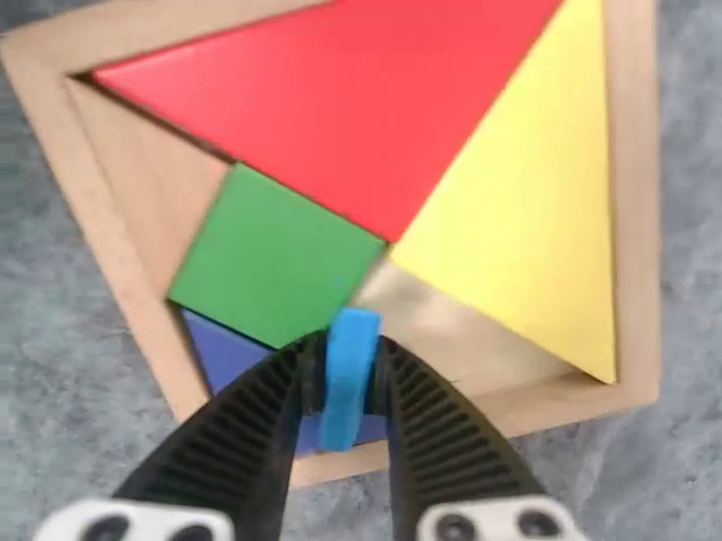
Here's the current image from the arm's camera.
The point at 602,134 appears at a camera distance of 11.7 centimetres.
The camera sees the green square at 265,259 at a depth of 11.8 centimetres.
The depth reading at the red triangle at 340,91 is 10.6 centimetres.
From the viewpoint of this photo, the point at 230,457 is 8.8 centimetres away.
